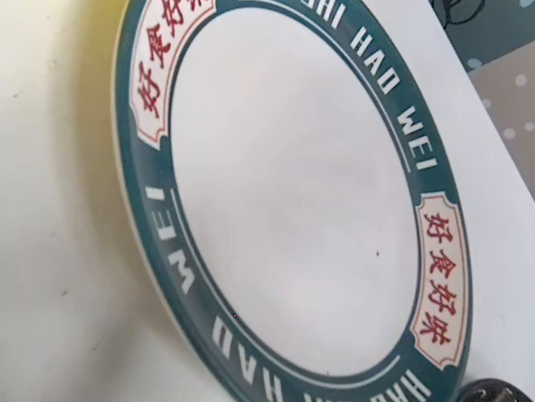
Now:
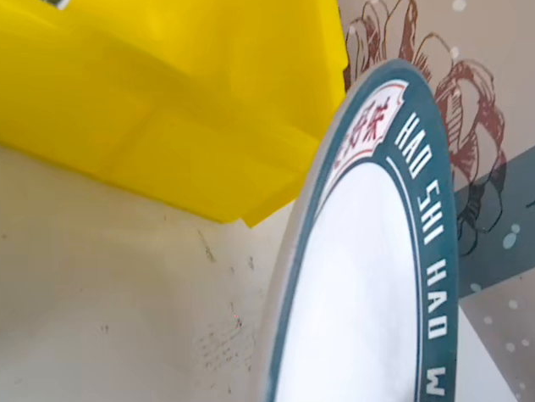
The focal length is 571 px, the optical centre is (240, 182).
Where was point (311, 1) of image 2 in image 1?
out of view
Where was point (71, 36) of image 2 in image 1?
out of view
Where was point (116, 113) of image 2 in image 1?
out of view
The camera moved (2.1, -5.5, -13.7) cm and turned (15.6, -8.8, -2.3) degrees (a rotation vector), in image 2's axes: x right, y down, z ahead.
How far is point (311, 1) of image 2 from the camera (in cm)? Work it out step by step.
In image 1: out of view, so can't triangulate
Depth ≈ 37.2 cm
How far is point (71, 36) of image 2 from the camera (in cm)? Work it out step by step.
In image 1: out of view, so can't triangulate
Depth ≈ 22.9 cm
